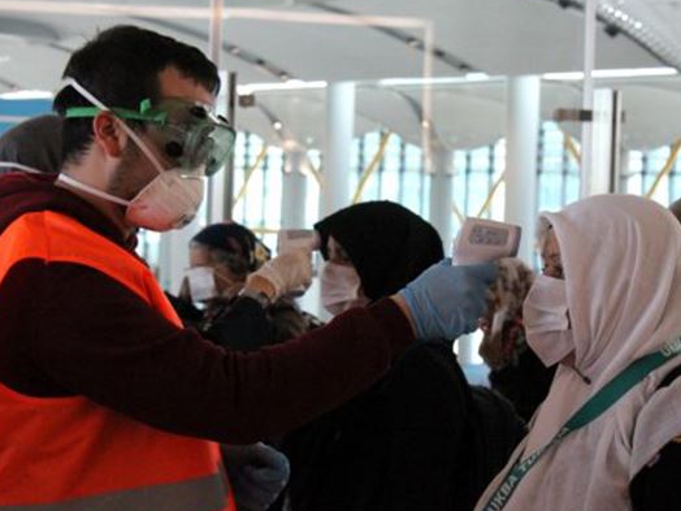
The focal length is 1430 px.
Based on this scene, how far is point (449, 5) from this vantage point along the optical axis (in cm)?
703

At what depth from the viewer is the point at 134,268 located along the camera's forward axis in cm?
214

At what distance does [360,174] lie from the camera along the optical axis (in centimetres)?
709

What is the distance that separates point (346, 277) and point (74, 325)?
1.52 m

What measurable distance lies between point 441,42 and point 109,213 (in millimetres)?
4959

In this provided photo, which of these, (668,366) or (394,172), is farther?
(394,172)

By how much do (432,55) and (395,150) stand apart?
541 mm

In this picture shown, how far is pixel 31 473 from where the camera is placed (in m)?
2.10

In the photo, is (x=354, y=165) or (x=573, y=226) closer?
(x=573, y=226)

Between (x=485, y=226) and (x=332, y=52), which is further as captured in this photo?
(x=332, y=52)

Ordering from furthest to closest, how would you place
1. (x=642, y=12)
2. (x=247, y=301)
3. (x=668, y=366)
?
(x=642, y=12) → (x=247, y=301) → (x=668, y=366)

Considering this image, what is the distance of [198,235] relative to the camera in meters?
5.43

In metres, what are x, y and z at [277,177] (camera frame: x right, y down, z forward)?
(-0.31, -0.38, 7.04)

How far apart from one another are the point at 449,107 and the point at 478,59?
28cm

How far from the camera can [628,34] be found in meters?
6.93

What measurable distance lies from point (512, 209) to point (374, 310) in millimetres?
5038

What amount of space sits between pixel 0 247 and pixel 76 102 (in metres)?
0.26

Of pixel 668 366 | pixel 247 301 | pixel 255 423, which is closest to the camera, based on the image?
pixel 255 423

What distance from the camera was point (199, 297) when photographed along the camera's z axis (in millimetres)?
5293

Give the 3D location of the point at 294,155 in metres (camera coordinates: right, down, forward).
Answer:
(-0.23, -0.50, 7.10)

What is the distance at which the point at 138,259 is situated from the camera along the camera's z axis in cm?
224

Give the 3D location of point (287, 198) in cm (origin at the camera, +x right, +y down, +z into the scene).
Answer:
(-26, -28, 701)

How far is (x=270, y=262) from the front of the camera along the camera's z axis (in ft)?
11.7
